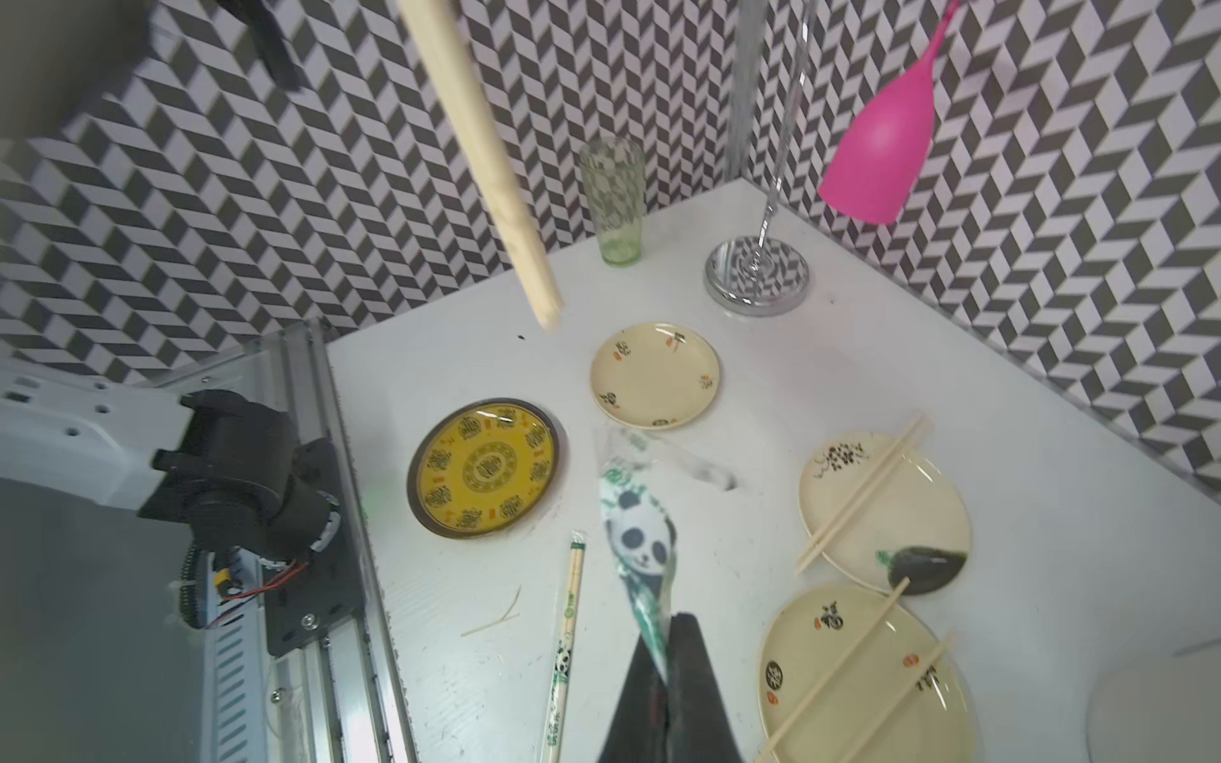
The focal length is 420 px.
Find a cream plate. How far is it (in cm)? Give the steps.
Pixel: (655, 374)
Edges: (591, 376), (718, 376)
Span in the image = 718 - 591 = 127 px
Real span ~ 15.7 cm
Distance from the camera = focal length * real span / span in the image = 420 * 15.7 / 127 = 51.9 cm
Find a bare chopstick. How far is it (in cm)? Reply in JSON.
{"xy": [888, 605], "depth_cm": 36.8}
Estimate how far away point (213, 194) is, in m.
0.460
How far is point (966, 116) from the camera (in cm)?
46.8
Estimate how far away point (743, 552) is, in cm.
40.3
